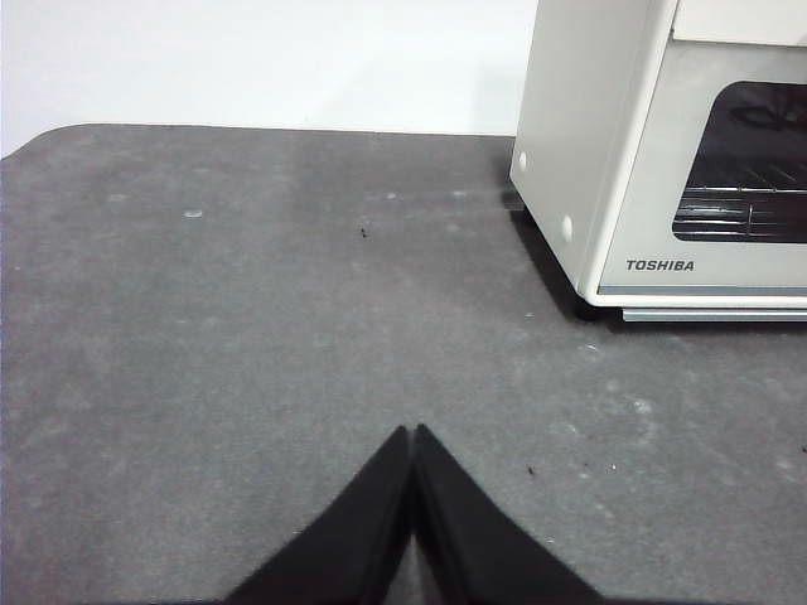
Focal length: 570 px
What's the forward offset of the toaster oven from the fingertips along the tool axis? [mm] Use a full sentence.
Ignoring sideways offset, the toaster oven is ahead of the fingertips along the gripper's pointing direction by 204mm.
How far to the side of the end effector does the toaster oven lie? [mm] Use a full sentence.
Taken left-right from the claw, the toaster oven is located 129mm to the right.
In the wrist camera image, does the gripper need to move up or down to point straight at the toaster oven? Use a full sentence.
In this camera frame, the fingers aim at the toaster oven once they move up.
